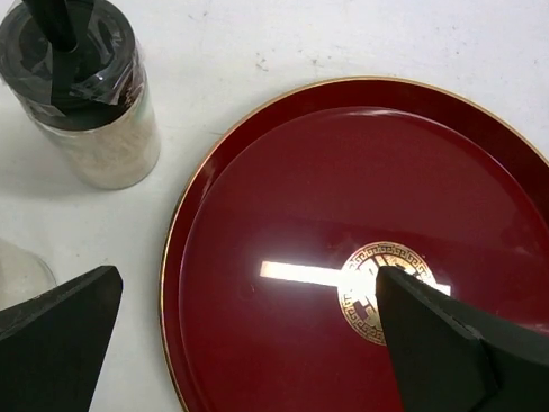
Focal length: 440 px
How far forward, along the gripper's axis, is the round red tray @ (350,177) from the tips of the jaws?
5.8 in
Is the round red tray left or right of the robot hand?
right
